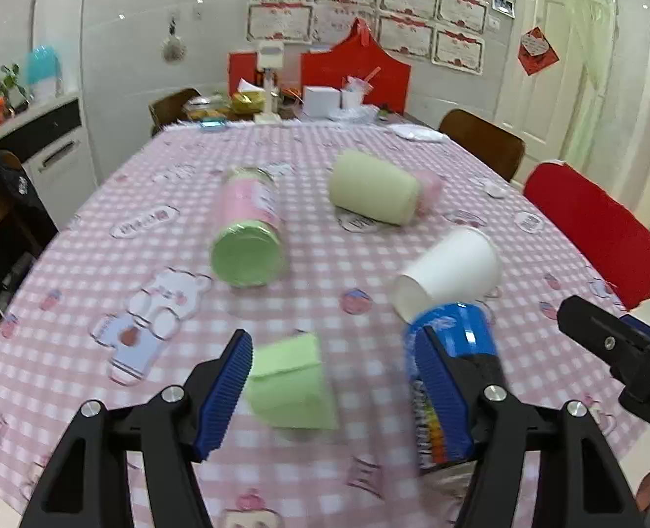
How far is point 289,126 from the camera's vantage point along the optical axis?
738 mm

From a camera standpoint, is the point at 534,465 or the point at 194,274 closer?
the point at 534,465

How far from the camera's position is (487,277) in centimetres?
24.4

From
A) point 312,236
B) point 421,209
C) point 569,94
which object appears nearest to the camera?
point 312,236

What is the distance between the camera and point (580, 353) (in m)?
0.231

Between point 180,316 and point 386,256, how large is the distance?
22.4 centimetres

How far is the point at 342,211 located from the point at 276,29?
1075 mm

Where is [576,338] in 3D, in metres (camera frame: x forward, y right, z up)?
(0.097, 0.111, -0.034)

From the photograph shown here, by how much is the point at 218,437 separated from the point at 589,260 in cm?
78.7

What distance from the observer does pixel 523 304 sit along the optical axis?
28.8 centimetres

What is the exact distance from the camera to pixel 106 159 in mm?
1179

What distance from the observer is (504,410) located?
0.062m

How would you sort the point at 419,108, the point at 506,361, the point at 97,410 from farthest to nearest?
the point at 419,108
the point at 506,361
the point at 97,410

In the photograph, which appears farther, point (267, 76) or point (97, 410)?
point (267, 76)

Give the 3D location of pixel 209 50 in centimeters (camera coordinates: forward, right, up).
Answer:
(97.6, -49.1, 88.8)

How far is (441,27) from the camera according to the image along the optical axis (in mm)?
992

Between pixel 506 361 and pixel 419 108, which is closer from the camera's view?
pixel 506 361

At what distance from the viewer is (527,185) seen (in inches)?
26.56

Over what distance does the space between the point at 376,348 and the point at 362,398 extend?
4.8cm

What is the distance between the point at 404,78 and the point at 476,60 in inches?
20.66

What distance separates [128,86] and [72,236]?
45.50 inches

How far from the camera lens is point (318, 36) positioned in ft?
3.296

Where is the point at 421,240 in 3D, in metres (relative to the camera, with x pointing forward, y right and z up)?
(0.368, 0.121, 0.030)
